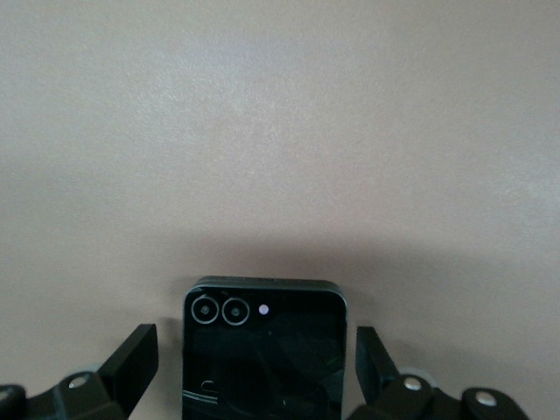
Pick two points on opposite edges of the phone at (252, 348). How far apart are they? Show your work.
Actual size ~ 6.6 cm
Endpoints: (183, 347), (345, 351)
Size in the image = sqrt((345 - 183)**2 + (351 - 347)**2) = 162 px
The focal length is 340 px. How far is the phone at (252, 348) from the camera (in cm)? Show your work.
Depth = focal length * actual size / size in the image = 340 * 6.6 / 162 = 13.9 cm
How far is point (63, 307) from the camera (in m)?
0.16
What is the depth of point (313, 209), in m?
0.16
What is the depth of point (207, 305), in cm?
13.8
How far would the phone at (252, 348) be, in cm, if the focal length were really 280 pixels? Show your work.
Depth = focal length * actual size / size in the image = 280 * 6.6 / 162 = 11.4 cm
